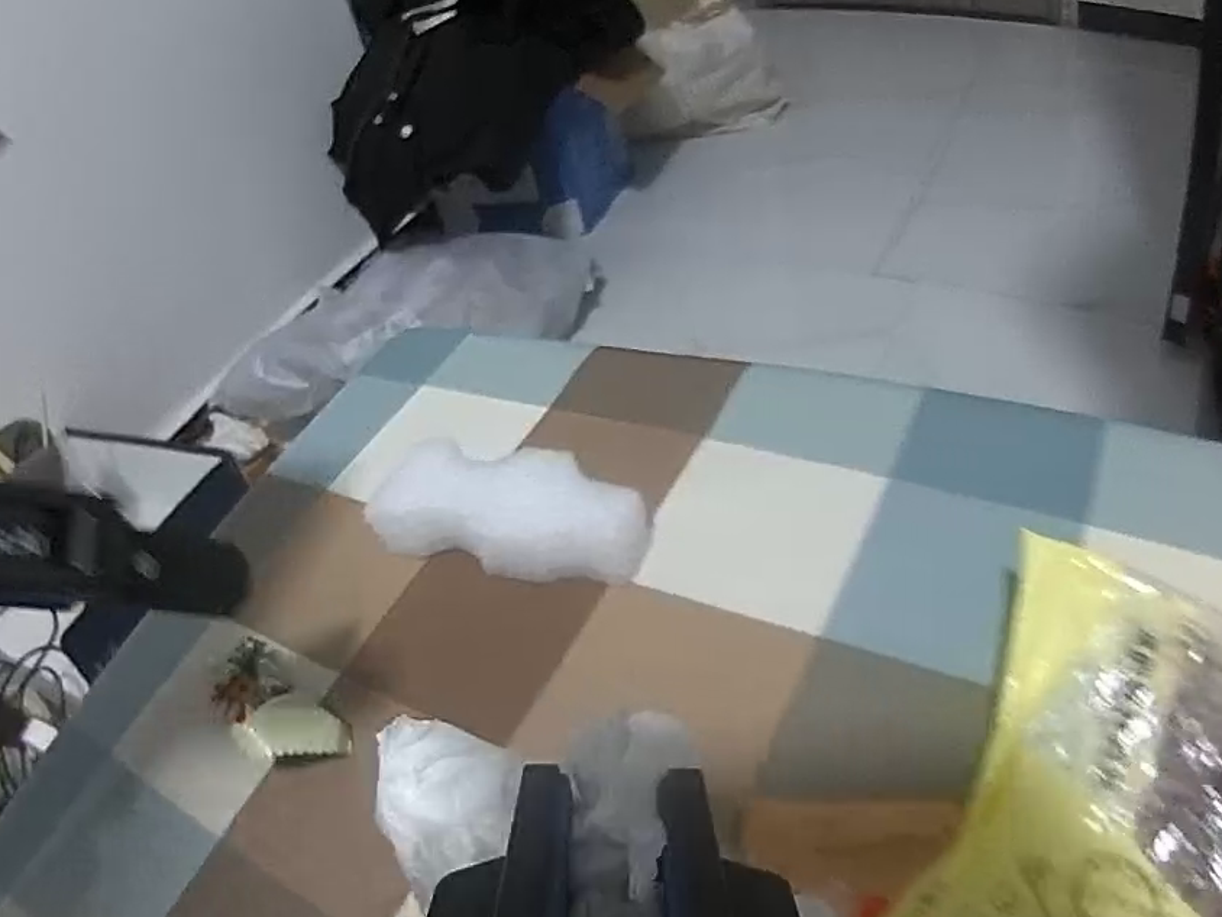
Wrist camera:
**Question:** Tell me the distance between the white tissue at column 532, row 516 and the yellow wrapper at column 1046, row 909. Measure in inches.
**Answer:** 6.8

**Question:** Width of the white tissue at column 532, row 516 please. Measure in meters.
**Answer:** 0.039

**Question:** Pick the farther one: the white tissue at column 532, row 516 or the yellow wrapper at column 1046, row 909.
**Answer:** white tissue

